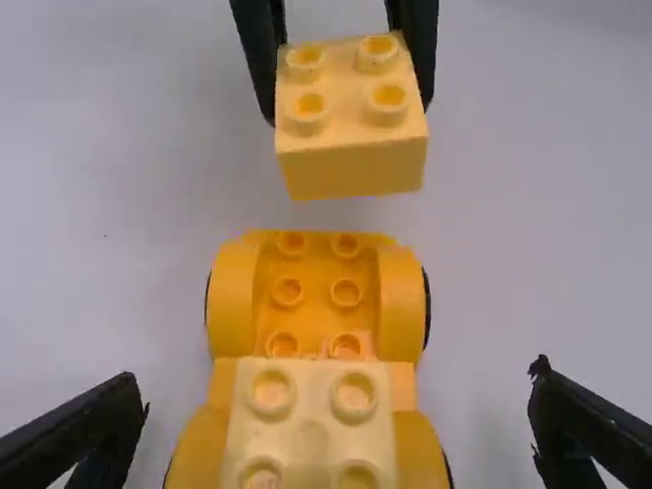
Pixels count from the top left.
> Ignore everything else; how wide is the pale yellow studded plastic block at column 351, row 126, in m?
0.032 meters, roughly.
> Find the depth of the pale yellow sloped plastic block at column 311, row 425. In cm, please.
Roughly 7.6 centimeters from the viewpoint.
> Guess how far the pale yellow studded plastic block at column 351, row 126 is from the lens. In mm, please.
Maybe 84 millimeters.
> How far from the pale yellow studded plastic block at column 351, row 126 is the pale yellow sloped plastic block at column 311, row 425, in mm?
Roughly 61 millimeters in a straight line.
